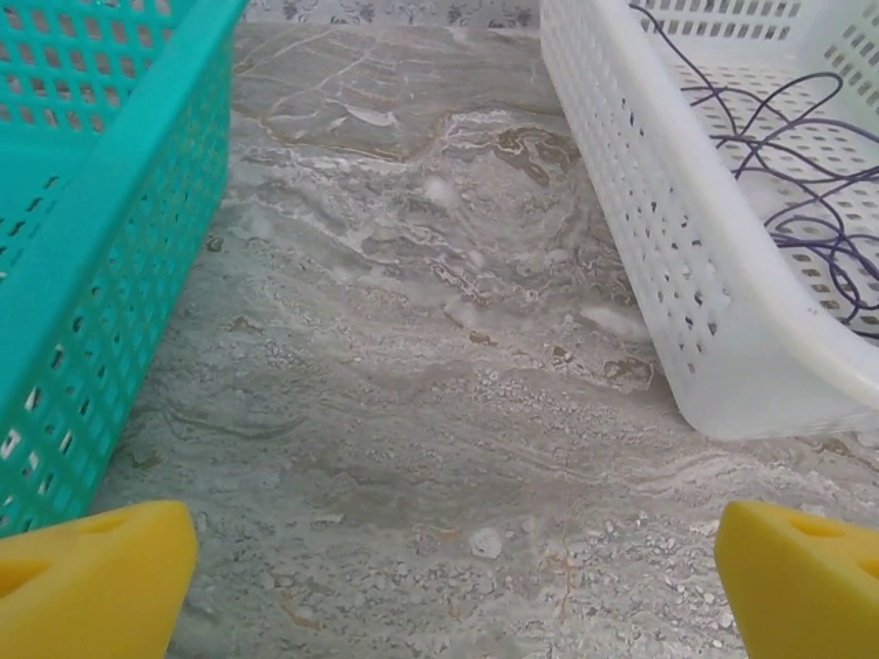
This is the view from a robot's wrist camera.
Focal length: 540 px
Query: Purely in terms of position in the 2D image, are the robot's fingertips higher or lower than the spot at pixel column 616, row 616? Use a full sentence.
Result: In the 2D image, the robot's fingertips appear higher than the spot at pixel column 616, row 616.
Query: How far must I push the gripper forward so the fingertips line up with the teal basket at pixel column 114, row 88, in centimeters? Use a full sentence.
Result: The approach depth from the fingertips to the teal basket at pixel column 114, row 88 is about 19.9 centimetres.
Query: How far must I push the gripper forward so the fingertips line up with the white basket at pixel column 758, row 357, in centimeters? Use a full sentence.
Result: The approach depth from the fingertips to the white basket at pixel column 758, row 357 is about 5.9 centimetres.
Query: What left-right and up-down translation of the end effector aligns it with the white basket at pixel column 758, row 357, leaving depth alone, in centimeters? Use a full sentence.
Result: The end effector points straight at the white basket at pixel column 758, row 357 after shifting 8.2 centimetres to the right and 0.3 centimetres up.
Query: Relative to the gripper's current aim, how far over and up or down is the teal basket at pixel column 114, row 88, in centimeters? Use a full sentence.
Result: Pointing the fingers straight at the teal basket at pixel column 114, row 88 calls for a shift of 15.7 centimetres to the left and 6.6 centimetres up.
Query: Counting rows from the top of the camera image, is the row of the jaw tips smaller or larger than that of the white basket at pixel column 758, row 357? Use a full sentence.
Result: The row number is larger for the jaw tips.
